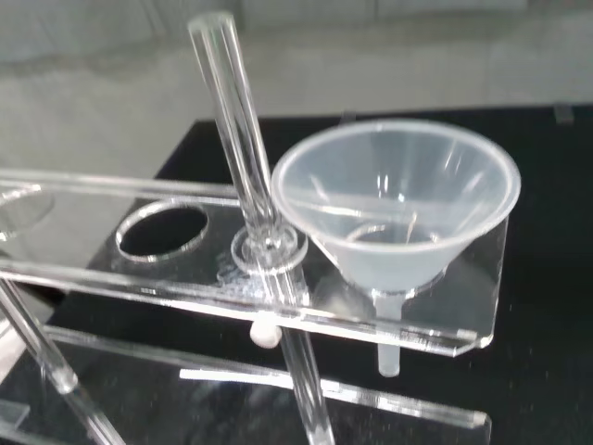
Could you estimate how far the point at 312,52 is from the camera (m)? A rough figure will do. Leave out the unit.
1.13

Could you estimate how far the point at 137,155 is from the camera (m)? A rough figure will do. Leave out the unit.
1.36

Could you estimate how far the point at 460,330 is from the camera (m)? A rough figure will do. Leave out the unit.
0.20

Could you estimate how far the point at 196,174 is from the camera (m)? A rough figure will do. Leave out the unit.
0.68

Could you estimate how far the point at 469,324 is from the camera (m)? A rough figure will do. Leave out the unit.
0.20

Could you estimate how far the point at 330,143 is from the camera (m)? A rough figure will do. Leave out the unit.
0.24

